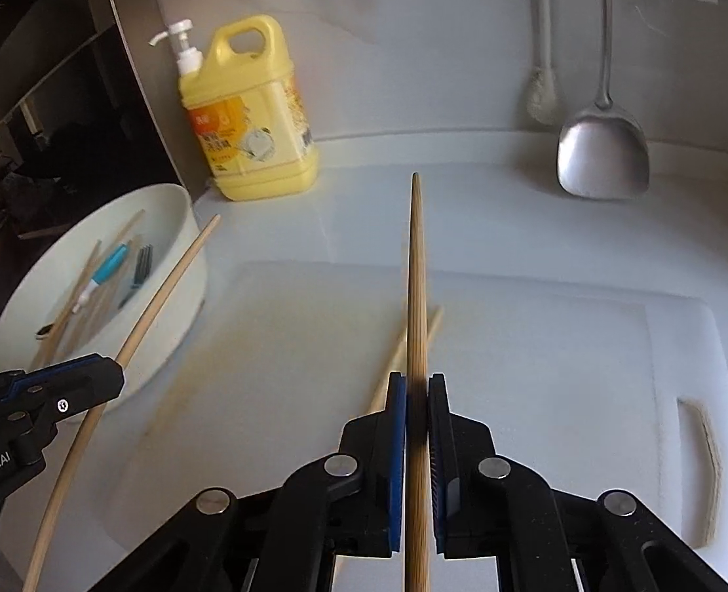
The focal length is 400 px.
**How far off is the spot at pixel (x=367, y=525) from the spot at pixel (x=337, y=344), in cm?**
21.0 centimeters

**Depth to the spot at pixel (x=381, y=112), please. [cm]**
44.4 centimeters

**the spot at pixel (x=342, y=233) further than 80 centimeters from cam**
no

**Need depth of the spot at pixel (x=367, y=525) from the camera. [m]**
0.067 meters

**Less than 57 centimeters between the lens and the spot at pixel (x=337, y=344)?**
yes

